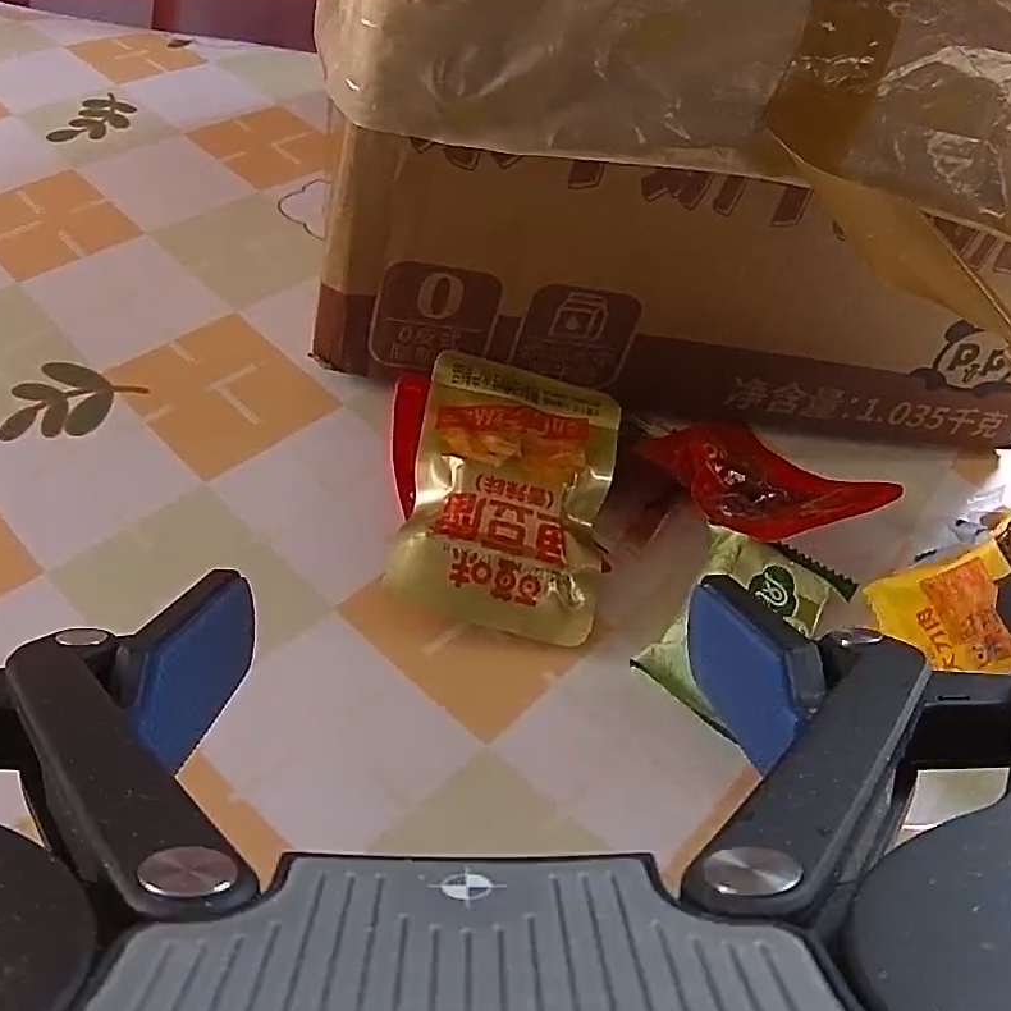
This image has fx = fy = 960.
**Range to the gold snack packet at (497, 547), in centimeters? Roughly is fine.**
25 centimeters

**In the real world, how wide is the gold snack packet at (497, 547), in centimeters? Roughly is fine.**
5 centimeters

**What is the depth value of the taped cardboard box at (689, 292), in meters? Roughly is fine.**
0.29 meters

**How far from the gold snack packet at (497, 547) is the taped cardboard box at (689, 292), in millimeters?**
101 millimeters

